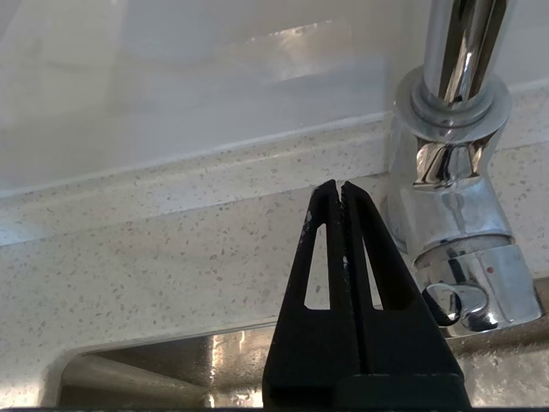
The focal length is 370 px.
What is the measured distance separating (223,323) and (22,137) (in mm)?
188

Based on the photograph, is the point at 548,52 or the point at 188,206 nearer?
the point at 548,52

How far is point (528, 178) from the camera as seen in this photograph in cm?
23.7

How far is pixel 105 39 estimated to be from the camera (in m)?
0.22

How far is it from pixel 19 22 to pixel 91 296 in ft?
0.58

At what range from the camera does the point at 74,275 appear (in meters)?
0.29

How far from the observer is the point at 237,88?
0.802 ft

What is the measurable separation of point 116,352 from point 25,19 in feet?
0.68

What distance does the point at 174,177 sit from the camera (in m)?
0.28

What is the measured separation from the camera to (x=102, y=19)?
0.22 meters

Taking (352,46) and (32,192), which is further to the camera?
(32,192)

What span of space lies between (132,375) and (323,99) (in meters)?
0.26

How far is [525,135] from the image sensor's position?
245 millimetres

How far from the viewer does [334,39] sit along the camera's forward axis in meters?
0.22

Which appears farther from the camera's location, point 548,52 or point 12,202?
point 12,202

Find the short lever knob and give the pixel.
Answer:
(448, 300)

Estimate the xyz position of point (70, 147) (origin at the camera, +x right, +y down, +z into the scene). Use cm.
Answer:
(-14.3, -4.1, 27.6)

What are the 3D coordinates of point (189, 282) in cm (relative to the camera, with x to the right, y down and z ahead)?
(-5.8, 5.3, 26.4)
